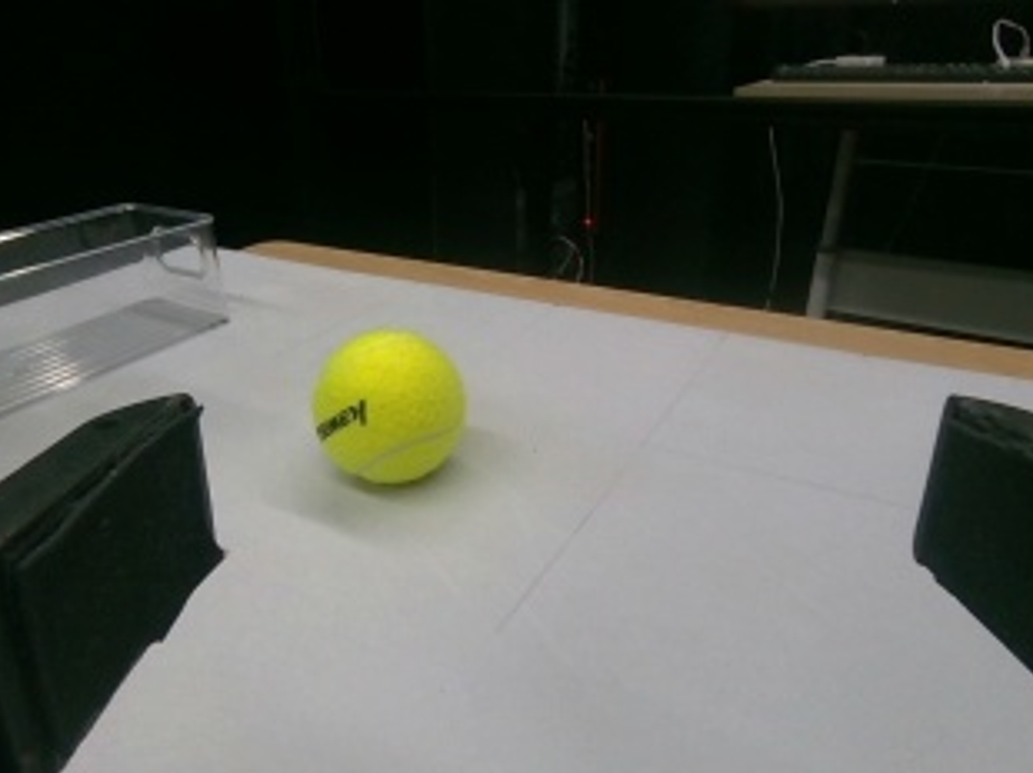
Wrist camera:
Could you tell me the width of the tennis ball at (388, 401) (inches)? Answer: 2.4 in.
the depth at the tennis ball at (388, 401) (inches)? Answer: 11.2 in.
